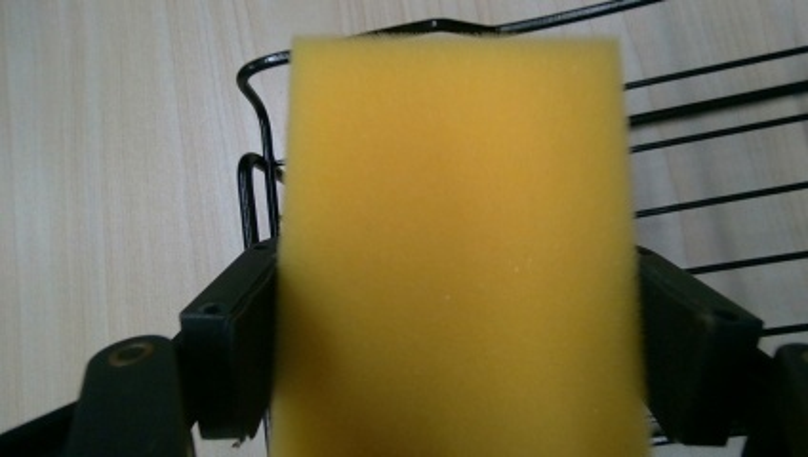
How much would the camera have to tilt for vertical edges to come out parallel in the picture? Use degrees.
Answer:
79
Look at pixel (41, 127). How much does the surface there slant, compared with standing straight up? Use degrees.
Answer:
90
